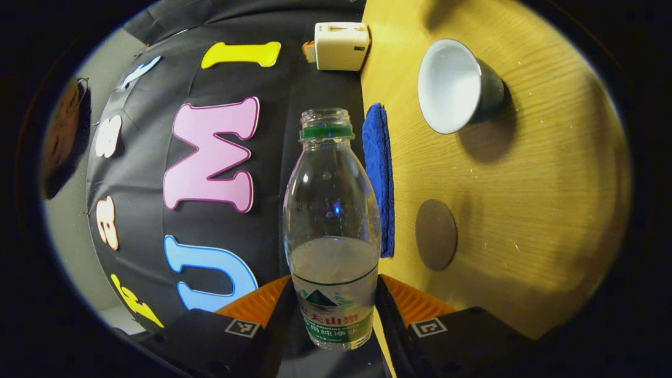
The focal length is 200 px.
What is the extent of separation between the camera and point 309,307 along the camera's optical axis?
100mm

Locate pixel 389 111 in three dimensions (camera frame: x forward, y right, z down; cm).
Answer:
(35.1, 10.3, -17.1)

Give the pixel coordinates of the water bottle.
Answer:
(330,233)

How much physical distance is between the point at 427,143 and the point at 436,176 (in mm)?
50

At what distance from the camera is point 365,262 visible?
97mm

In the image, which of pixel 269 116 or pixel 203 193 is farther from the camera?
pixel 269 116

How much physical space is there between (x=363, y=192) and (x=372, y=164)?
33.4 centimetres

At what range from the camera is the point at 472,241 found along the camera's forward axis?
0.422ft

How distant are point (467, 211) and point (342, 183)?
11.7cm

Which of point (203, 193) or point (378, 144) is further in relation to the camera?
point (203, 193)

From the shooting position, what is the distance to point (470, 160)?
134 mm

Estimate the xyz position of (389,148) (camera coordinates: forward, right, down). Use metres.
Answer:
(0.348, 0.097, -0.084)

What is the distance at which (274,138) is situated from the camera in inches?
19.70

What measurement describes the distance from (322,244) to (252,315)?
0.194 feet

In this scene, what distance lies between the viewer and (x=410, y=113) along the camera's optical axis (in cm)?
25.8

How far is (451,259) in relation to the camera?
0.502ft

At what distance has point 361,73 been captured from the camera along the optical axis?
567 millimetres
